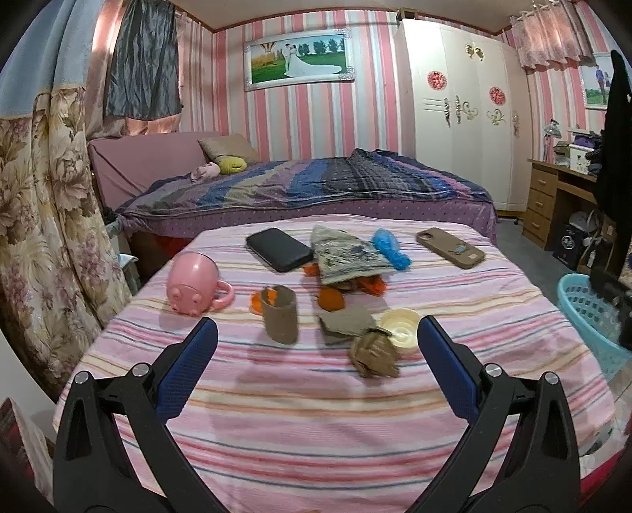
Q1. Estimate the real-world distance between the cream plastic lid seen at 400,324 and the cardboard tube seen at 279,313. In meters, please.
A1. The distance is about 0.140 m.

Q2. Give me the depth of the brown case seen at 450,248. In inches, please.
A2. Approximately 16.4 in.

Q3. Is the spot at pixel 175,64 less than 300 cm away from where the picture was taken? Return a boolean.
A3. True

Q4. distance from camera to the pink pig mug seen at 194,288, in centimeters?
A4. I'd estimate 29.2 cm.

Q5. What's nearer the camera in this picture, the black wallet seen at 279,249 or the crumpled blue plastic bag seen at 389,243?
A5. The crumpled blue plastic bag is nearer.

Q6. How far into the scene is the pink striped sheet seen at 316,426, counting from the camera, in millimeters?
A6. Its depth is about 168 mm.

